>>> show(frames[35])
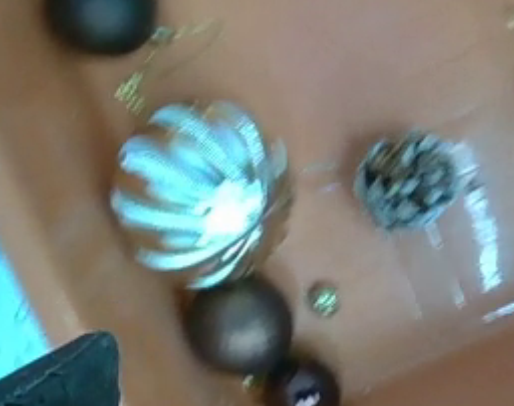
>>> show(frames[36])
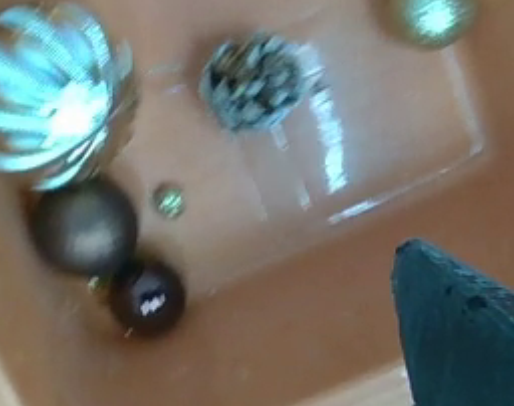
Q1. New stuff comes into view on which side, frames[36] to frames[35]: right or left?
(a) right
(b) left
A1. b

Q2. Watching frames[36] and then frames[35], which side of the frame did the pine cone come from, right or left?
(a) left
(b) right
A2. a

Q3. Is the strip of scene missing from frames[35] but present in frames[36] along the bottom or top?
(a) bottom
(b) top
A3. a

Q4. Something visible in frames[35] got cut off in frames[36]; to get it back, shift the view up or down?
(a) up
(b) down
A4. a

